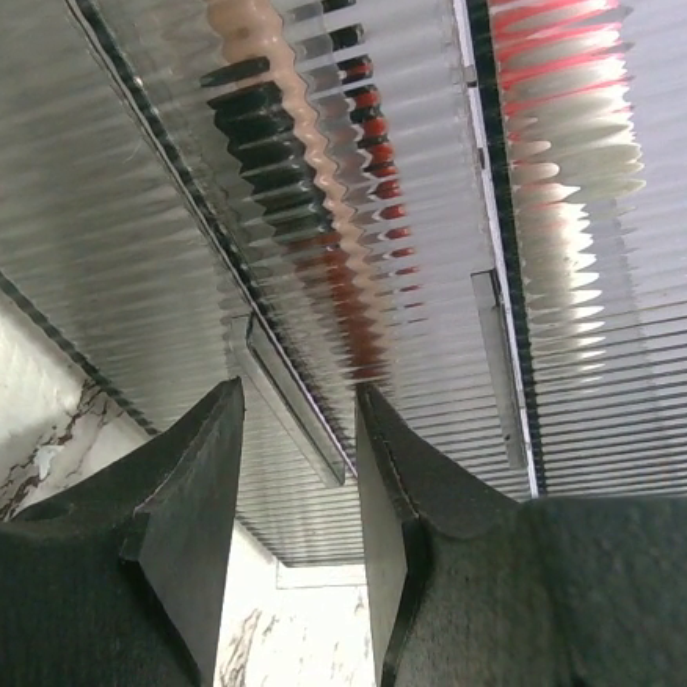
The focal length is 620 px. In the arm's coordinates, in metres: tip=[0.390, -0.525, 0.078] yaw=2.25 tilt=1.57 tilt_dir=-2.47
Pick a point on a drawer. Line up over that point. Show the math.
Drawer: pixel (132, 170)
Spot straight below the gripper: (297, 395)
Error right in the image ≈ -0.063 m
Error up in the image ≈ 0.013 m
Image right, in the arm's axes = (cos(yaw), sin(yaw)) = (cos(2.25), sin(2.25)) = (-0.628, 0.778)
Image up, in the arm's axes = (-sin(yaw), cos(yaw)) = (-0.778, -0.628)
Move = error right × image right + error up × image up = -0.063 × (-0.628, 0.778) + 0.013 × (-0.778, -0.628) = (0.029, -0.057) m
Goal = tip + move = (0.390, -0.525) + (0.029, -0.057) = (0.419, -0.582) m
Distance to move = √(0.029² + (-0.057)²) = 0.064 m
Already lined up (within 0.02 m)? 0.064 ≥ 0.02, so no
